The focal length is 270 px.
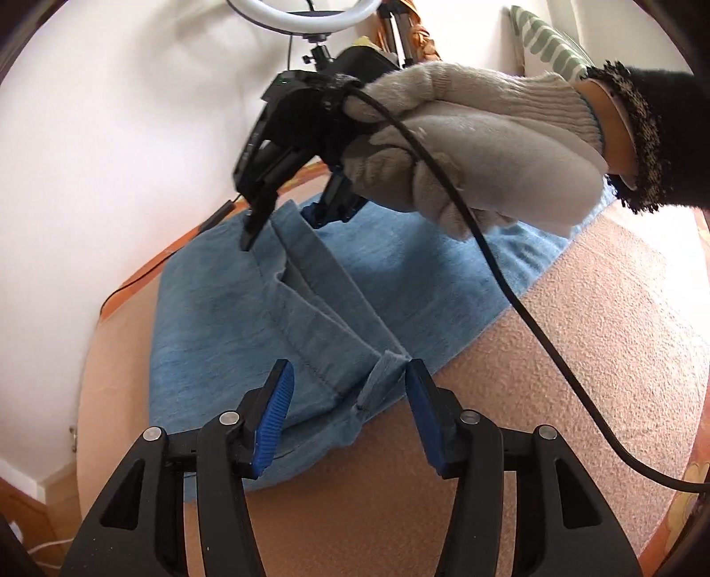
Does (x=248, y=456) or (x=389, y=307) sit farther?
(x=389, y=307)

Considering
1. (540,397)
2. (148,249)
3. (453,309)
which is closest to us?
(540,397)

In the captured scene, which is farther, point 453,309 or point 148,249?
point 148,249

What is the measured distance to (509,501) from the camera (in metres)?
0.09

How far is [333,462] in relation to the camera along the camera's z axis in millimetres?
124

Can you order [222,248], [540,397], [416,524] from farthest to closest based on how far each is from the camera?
[222,248] → [540,397] → [416,524]

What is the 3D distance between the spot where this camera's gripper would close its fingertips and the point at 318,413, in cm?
3.1

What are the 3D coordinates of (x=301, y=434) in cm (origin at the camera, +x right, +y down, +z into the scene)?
(-2.5, 7.4, 12.9)

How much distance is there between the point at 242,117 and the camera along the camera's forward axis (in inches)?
13.41

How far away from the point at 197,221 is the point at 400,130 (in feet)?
1.34

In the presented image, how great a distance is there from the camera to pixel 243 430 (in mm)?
70

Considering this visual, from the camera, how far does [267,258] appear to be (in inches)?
8.20

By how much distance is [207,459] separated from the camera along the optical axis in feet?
0.18

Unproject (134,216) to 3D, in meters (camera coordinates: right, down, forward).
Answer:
(-0.348, -0.127, 0.326)

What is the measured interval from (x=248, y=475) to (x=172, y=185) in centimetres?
43.8

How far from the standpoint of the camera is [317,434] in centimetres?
12.8

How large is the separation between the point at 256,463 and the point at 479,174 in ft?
0.40

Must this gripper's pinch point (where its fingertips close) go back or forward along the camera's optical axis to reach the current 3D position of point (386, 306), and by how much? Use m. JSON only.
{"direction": "forward", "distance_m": 0.049}

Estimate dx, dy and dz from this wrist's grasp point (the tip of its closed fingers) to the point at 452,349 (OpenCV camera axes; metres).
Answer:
(0.061, -0.002, 0.020)

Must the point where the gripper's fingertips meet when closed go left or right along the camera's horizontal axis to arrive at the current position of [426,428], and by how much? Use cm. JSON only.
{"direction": "right", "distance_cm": 2.6}

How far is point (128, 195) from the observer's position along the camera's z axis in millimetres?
302

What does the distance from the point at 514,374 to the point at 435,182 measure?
0.371 ft

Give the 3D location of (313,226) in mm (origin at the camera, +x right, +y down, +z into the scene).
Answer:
(-30, -57, 217)

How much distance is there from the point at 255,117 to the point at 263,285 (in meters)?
0.33

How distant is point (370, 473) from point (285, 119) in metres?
0.18

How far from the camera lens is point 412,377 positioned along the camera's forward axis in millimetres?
103

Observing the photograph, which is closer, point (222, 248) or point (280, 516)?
point (280, 516)
